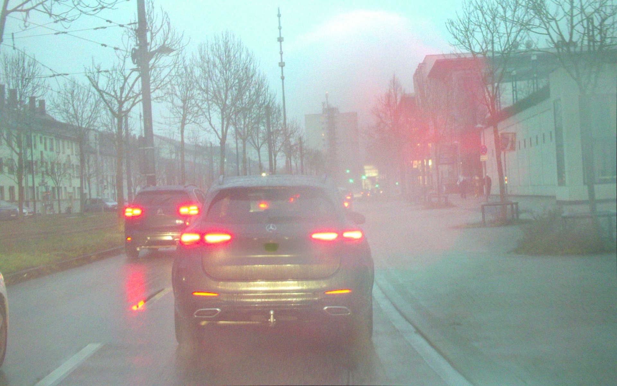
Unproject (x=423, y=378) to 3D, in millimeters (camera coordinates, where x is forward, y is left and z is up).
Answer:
(9135, -967, -1562)

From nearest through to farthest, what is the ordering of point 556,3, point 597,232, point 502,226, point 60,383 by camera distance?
point 60,383
point 597,232
point 556,3
point 502,226

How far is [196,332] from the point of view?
926 centimetres

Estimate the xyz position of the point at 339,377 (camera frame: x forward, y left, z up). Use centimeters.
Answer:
(918, -27, -156)

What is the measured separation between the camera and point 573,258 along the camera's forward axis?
61.3ft

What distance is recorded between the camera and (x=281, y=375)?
926 cm

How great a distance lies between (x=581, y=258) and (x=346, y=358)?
10146 mm

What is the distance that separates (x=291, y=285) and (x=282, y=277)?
102mm

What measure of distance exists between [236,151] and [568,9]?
41.5 feet

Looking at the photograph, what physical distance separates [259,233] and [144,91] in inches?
974

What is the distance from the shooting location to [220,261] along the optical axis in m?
9.35

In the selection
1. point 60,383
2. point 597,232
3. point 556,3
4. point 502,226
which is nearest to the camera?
point 60,383

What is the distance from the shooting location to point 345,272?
9335 mm

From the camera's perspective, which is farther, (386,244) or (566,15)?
(566,15)

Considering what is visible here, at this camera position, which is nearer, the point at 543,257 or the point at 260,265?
the point at 260,265

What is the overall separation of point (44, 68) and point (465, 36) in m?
34.3

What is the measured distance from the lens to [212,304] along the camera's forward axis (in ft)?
30.6

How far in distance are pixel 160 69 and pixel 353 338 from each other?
25.3 m

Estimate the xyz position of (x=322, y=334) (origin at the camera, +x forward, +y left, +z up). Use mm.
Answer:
(9271, -134, -1216)

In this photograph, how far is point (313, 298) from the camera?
932 cm

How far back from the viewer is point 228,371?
9223 millimetres

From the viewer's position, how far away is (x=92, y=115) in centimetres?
7369

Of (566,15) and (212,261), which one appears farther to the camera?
(566,15)
